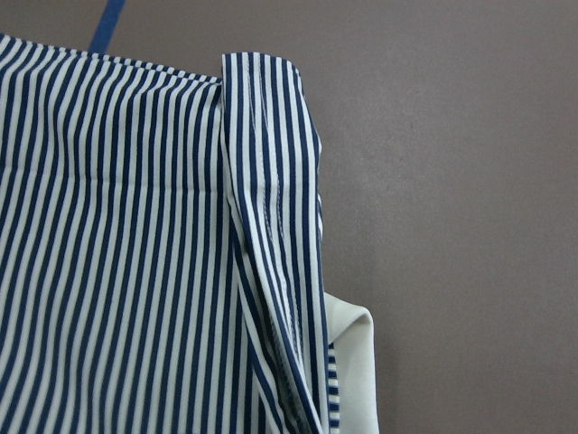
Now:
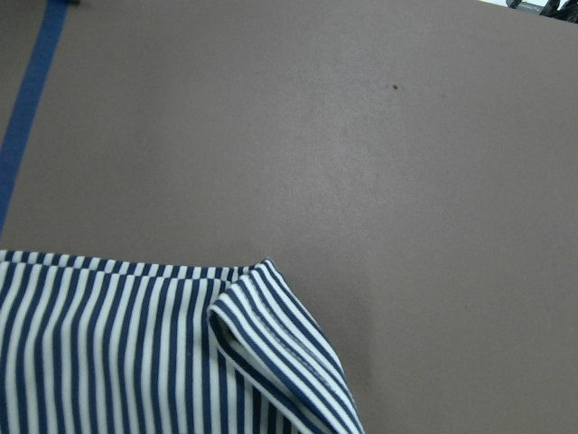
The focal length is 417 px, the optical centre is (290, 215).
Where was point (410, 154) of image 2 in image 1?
[426, 27]
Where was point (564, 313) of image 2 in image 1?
[558, 159]
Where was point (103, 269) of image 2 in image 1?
[176, 75]
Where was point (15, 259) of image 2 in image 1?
[114, 63]
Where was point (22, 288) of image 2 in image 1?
[117, 79]
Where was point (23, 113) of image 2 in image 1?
out of view
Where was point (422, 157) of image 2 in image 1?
[436, 31]
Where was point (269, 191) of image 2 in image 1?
[306, 41]
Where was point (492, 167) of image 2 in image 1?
[499, 44]
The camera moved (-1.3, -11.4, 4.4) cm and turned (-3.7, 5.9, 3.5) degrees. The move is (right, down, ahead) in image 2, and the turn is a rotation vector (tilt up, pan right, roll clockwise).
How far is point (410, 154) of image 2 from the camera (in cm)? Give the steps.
Same point in image 1: (426, 27)
Lens distortion: small
With the camera's turn undone = (426, 27) rotated by (3.7, -5.9, -3.5) degrees = (371, -8)
Disparity in y = -8 - 154 = -162 px
Pixels from centre = -8 - 215 = -223 px
Depth = (focal length · move down - pixels from centre · move ahead) / disparity = (417 · (-11.4) - (-223) · 4.4) / (-162) = (-4753.8 - (-981.2)) / (-162) = -3772.6 / (-162) = 23.3 cm
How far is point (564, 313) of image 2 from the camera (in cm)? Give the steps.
Same point in image 1: (558, 159)
Lens distortion: small
With the camera's turn undone = (558, 159) rotated by (3.7, -5.9, -3.5) degrees = (499, 121)
Disparity in y = 121 - 313 = -192 px
Pixels from centre = 121 - 215 = -94 px
Depth = (focal length · move down - pixels from centre · move ahead) / disparity = (417 · (-11.4) - (-94) · 4.4) / (-192) = (-4753.8 - (-413.6)) / (-192) = -4340.2 / (-192) = 22.6 cm
